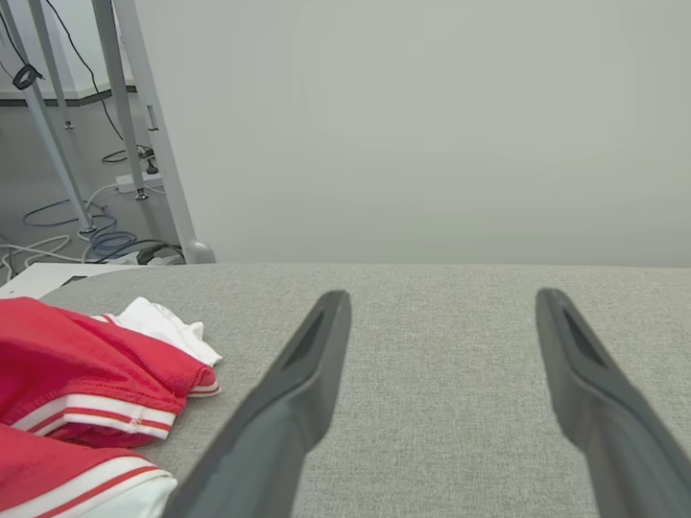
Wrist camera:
Along the camera's viewing axis, the spot at pixel (238,50) is 25 inches out.
As far as I can tell, the spot at pixel (577,379) is 3 inches from the camera.
The estimated depth of the spot at pixel (0,467) from the camera is 9 inches.
In the real scene, the spot at pixel (488,458) and the spot at pixel (252,110) are separated by 22 inches, point to point.
